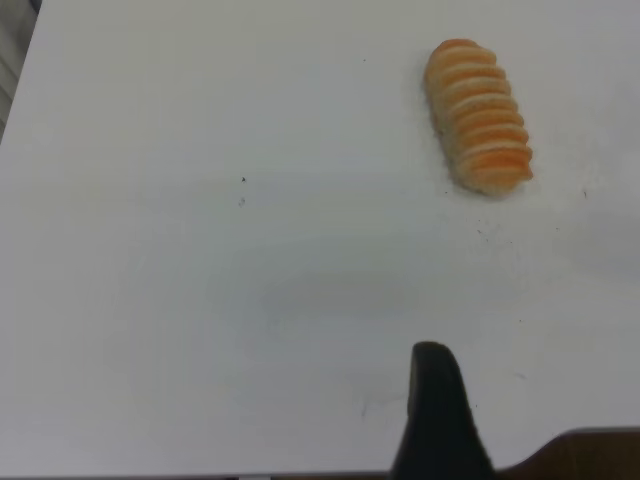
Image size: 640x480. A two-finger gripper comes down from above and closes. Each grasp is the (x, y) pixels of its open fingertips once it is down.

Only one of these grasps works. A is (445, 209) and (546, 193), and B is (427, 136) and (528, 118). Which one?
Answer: B

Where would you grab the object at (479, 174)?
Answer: [[425, 138], [528, 113]]

